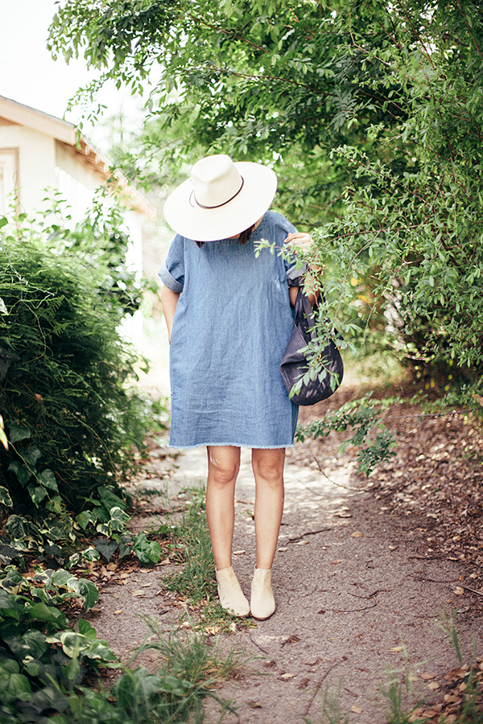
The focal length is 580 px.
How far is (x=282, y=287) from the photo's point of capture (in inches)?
95.8

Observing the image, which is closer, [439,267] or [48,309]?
[439,267]

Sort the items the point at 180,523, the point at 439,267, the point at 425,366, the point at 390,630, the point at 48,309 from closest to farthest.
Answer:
1. the point at 439,267
2. the point at 390,630
3. the point at 48,309
4. the point at 180,523
5. the point at 425,366

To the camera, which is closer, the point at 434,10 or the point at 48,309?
the point at 434,10

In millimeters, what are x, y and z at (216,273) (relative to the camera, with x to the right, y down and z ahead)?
(-103, -369, 2414)

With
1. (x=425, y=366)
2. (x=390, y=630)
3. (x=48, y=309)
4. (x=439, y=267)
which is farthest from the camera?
(x=425, y=366)

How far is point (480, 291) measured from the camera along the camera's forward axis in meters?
2.16

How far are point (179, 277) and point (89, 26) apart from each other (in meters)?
1.40

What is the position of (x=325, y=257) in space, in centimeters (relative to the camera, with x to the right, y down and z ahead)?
(31, -38, 213)

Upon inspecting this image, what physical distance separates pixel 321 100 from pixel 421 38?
0.64 metres

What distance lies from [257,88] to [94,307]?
149cm

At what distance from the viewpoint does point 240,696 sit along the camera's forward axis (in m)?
1.92

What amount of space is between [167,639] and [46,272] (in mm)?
1766

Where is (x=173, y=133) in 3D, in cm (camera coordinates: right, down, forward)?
(-46, -156, 392)

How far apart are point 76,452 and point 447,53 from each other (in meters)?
2.62

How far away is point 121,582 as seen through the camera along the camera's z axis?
9.00 ft

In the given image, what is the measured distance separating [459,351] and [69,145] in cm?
697

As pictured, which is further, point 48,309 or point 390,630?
point 48,309

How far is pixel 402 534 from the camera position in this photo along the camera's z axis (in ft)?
10.6

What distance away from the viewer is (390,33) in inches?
103

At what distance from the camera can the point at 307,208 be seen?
406 centimetres

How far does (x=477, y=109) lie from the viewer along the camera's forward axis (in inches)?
82.7

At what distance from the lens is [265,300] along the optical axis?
2402mm
